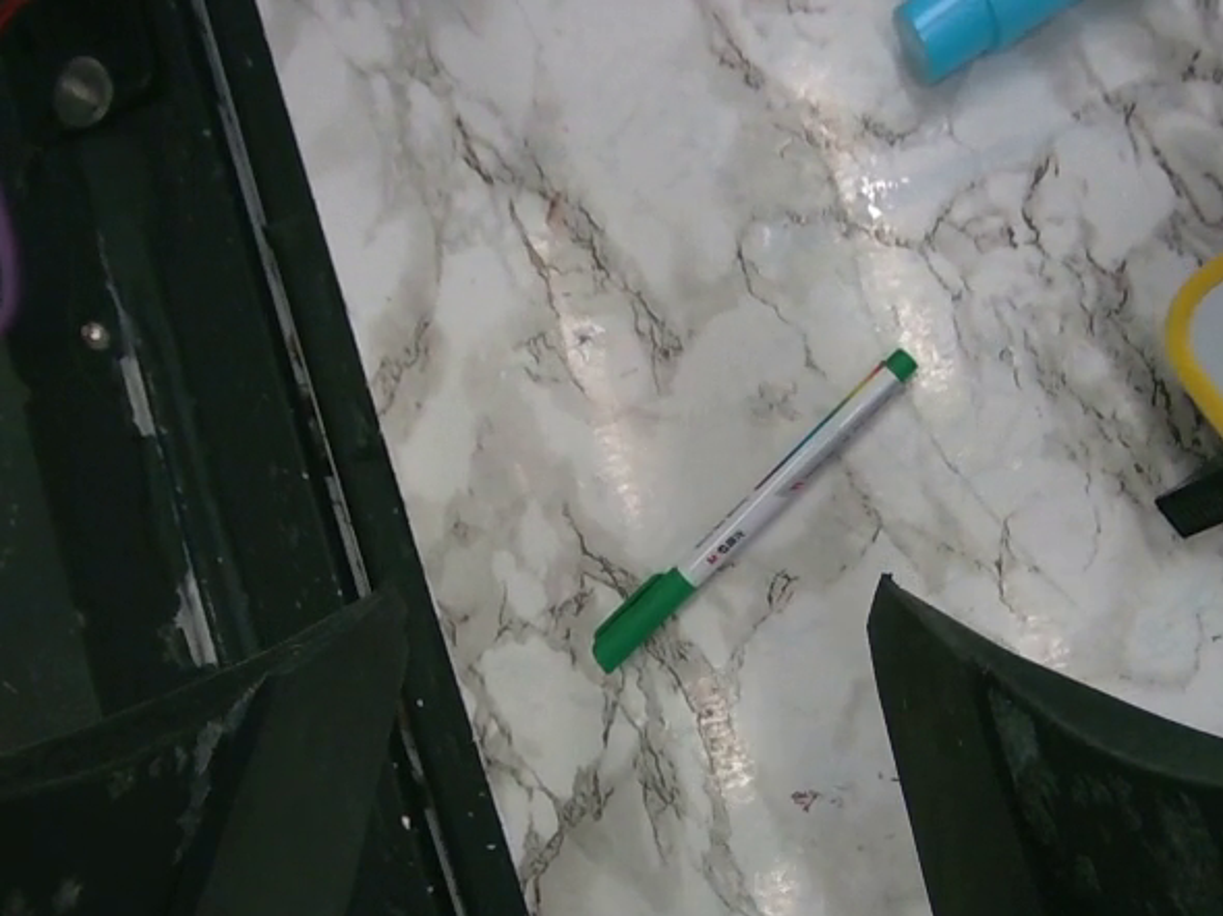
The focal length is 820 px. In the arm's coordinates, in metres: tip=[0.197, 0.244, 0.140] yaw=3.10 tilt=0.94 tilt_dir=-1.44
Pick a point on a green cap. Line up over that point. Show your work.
Green cap: pixel (666, 591)
Spot straight below the gripper: (739, 579)
Gap right in the image ≈ -0.023 m
Gap up in the image ≈ -0.004 m
Image right, in the arm's axes = (cos(yaw), sin(yaw)) = (cos(3.10), sin(3.10)) = (-0.999, 0.042)
Image up, in the arm's axes = (-sin(yaw), cos(yaw)) = (-0.042, -0.999)
Move = gap right * image right + gap up * image up = -0.023 * (-0.999, 0.042) + (-0.004) * (-0.042, -0.999) = (0.023, 0.003) m
Goal = tip + move = (0.197, 0.244) + (0.023, 0.003) = (0.220, 0.247) m
Length of the move = sqrt(0.023^2 + 0.003^2) = 0.023 m
Lined up already (within 0.02 m)? 0.023 >= 0.02, so no
